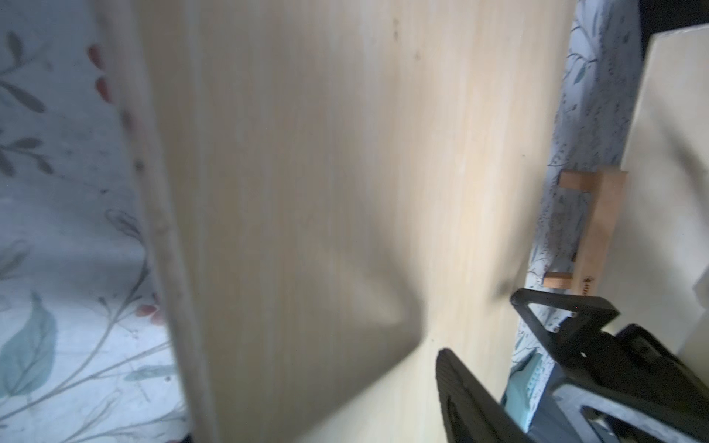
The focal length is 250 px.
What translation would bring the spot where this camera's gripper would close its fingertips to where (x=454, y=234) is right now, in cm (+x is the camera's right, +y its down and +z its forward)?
(4.3, -4.5, 1.4)

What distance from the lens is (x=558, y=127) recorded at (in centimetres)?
27.2

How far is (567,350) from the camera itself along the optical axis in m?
0.216

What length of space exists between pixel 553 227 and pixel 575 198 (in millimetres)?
68

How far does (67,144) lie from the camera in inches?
2.98

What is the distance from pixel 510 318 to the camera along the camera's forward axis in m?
0.228

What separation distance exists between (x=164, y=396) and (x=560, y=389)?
0.208 meters

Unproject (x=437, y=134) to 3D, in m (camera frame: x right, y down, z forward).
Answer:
(0.027, -0.027, 0.082)

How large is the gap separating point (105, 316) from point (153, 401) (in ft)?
0.145

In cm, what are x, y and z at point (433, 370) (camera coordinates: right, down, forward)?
(4.2, 7.5, 13.4)

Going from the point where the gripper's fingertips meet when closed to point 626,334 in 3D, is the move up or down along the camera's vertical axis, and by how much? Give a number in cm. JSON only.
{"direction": "down", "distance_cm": 3.4}

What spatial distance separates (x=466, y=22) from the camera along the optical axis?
7.8 cm

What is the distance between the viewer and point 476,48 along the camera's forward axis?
0.085 m

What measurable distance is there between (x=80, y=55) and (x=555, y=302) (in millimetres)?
310

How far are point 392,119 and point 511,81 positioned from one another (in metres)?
0.081

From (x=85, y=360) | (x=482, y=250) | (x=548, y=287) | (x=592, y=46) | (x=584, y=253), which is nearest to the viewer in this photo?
(x=85, y=360)

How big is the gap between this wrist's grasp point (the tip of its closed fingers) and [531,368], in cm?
48.5

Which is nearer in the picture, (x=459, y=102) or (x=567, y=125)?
(x=459, y=102)

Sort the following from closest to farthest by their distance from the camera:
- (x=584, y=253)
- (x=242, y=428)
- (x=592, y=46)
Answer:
(x=242, y=428) < (x=592, y=46) < (x=584, y=253)

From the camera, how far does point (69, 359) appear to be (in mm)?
89

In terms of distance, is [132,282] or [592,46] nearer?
[132,282]

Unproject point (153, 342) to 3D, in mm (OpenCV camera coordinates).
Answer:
(-83, 47, 103)

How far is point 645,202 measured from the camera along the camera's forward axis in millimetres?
266

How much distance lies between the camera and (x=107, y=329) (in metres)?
0.093

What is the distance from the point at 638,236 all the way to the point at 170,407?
1.457ft

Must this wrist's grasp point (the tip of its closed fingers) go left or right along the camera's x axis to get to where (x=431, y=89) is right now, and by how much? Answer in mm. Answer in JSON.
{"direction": "right", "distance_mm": 23}

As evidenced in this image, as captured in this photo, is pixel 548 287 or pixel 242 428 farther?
pixel 548 287
